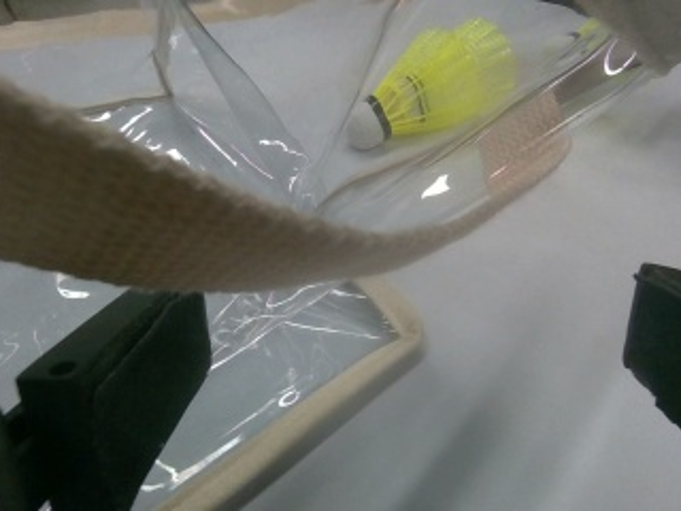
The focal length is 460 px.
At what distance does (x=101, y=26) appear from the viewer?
0.431 meters

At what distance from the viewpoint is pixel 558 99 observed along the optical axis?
11.8 centimetres

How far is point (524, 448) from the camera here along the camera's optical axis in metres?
0.157

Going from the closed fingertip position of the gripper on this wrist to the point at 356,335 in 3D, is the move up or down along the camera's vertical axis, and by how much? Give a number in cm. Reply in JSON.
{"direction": "down", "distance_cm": 2.4}

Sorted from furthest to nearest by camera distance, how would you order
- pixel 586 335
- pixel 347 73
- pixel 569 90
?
pixel 347 73 > pixel 586 335 > pixel 569 90

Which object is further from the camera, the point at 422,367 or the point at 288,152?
the point at 288,152

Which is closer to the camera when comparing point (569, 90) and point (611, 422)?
point (569, 90)

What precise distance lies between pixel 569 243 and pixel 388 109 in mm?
127

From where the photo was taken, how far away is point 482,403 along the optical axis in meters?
0.168

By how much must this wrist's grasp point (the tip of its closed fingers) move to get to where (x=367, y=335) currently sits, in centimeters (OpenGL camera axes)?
(-0.6, -2.4, -6.9)

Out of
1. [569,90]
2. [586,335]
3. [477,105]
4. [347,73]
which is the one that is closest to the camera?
[569,90]

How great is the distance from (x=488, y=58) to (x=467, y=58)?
1.6cm

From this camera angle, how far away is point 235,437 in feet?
0.497

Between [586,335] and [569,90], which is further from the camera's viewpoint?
[586,335]

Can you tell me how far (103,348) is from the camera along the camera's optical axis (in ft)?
0.208

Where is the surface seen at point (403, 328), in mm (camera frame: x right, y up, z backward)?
(25, -29, -182)

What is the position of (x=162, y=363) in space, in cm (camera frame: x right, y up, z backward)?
(-2.8, -1.7, -7.4)

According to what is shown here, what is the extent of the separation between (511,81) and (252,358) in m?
0.242

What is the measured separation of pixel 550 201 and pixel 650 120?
0.553 ft

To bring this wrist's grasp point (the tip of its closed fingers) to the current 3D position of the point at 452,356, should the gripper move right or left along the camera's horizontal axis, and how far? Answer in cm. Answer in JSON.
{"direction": "right", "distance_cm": 2.8}

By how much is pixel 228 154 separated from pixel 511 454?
211 millimetres

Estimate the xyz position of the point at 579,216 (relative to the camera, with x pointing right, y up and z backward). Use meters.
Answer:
(0.136, 0.022, -0.254)

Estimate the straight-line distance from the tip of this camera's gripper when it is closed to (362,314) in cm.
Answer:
7.8

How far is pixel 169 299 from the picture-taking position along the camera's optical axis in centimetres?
7.7

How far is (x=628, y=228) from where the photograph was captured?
249mm

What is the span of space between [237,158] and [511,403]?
0.193 m

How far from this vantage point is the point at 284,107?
12.39 inches
